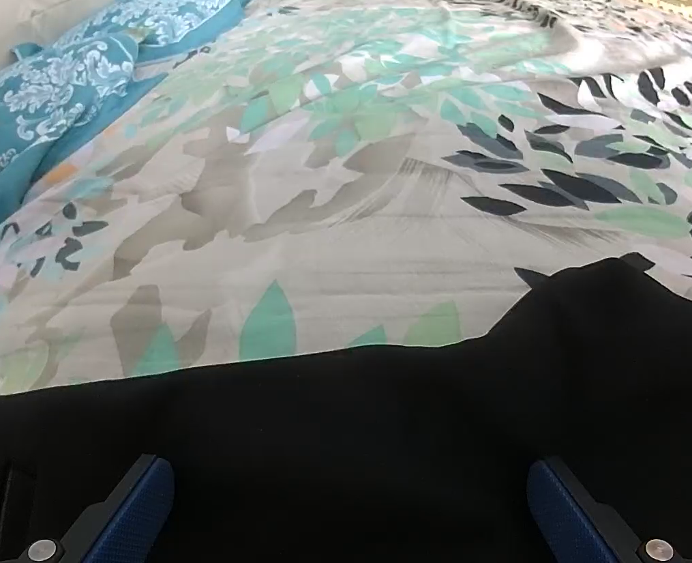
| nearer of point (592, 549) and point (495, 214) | point (592, 549) |
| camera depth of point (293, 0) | 28.9 inches |
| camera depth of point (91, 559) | 2.2 inches |
